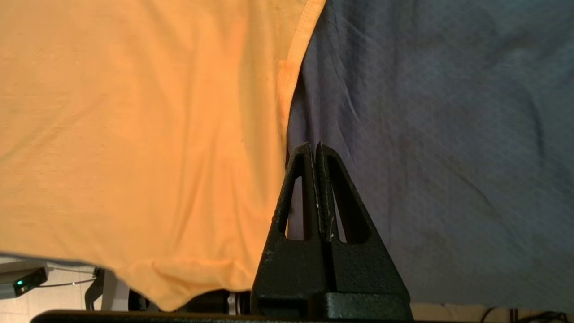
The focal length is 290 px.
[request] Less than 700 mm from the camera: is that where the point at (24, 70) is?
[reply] Yes.
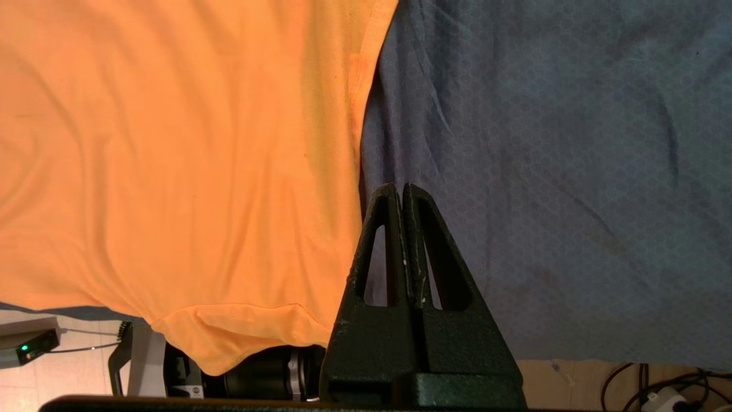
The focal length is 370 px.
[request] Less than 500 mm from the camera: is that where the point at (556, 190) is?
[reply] Yes.
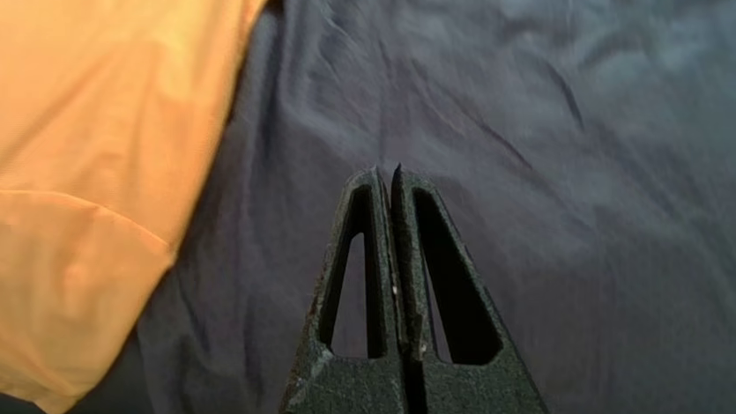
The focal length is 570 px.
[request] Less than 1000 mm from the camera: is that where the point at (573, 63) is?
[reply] Yes.
